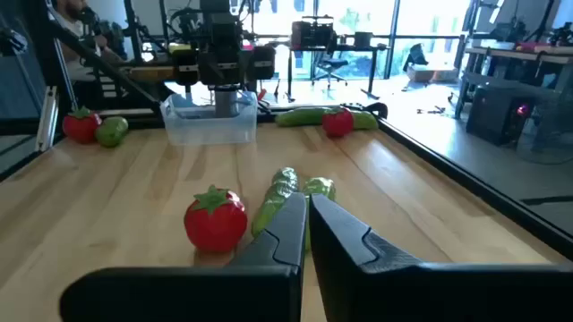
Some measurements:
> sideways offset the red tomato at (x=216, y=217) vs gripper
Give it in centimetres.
Just about 8.2 cm to the left.
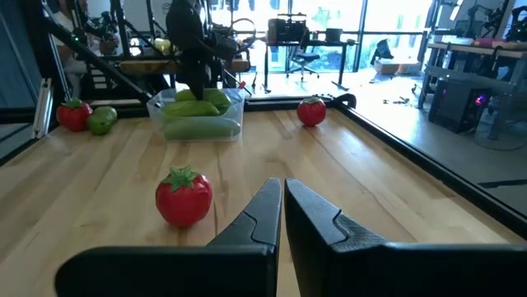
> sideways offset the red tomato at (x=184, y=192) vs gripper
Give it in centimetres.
Just about 9.9 cm to the left.
